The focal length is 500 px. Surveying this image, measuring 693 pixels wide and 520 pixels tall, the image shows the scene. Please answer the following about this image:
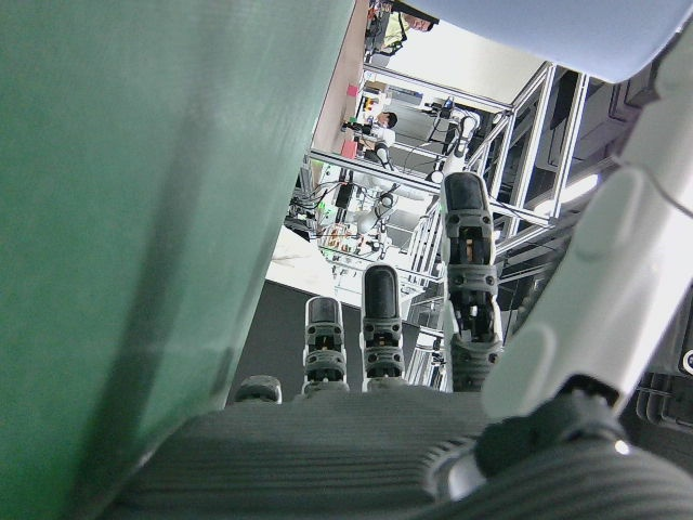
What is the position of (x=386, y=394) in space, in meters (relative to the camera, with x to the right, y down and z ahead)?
(0.008, 0.028, 0.107)

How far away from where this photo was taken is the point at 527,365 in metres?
0.072

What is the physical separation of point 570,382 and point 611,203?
25mm

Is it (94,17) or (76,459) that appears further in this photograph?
(76,459)

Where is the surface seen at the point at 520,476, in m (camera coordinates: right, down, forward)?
(0.022, 0.027, 0.063)

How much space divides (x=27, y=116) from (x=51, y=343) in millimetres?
29

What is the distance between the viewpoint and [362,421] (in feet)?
0.309

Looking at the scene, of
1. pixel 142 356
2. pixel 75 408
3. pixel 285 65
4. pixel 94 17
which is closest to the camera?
pixel 94 17

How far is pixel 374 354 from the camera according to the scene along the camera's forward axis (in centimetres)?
23.2

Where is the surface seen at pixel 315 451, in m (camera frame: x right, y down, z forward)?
(-0.005, 0.031, 0.084)

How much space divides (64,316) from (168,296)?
3.8cm

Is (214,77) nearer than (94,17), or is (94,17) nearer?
(94,17)

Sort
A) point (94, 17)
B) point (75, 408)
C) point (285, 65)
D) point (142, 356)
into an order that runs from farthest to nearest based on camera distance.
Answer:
point (285, 65) > point (142, 356) > point (75, 408) > point (94, 17)

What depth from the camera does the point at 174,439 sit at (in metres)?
0.092

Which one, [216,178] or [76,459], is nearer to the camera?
[76,459]

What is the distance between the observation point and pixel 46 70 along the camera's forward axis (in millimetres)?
46

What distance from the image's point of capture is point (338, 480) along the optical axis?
7.7cm

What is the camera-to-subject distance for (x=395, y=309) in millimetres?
240

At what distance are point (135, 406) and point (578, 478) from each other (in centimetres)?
8.1

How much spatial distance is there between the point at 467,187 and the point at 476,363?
65 mm

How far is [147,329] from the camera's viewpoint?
0.310ft

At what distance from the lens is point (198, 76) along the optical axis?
0.081m
